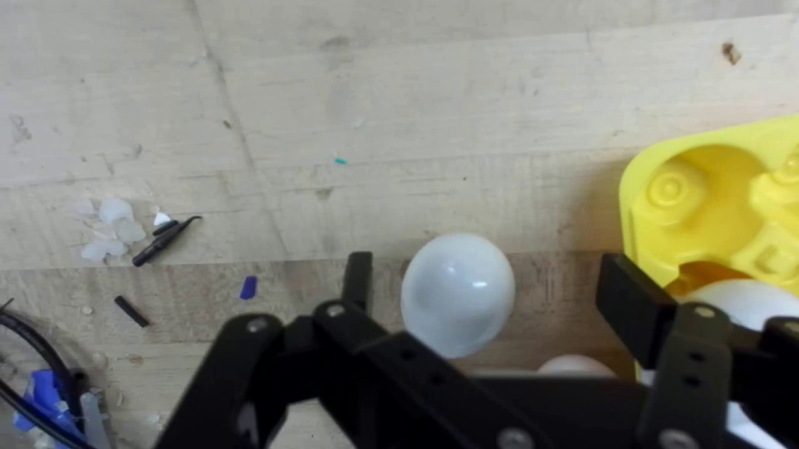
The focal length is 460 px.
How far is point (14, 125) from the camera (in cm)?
20.8
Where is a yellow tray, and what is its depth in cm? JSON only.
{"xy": [699, 181], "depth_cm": 18.5}
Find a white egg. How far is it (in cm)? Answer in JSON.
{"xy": [459, 293], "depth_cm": 17.3}
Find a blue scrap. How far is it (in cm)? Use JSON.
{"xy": [249, 287], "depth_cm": 22.7}
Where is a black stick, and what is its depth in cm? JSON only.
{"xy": [132, 311], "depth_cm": 23.8}
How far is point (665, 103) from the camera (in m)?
0.180
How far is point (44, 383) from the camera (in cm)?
25.0
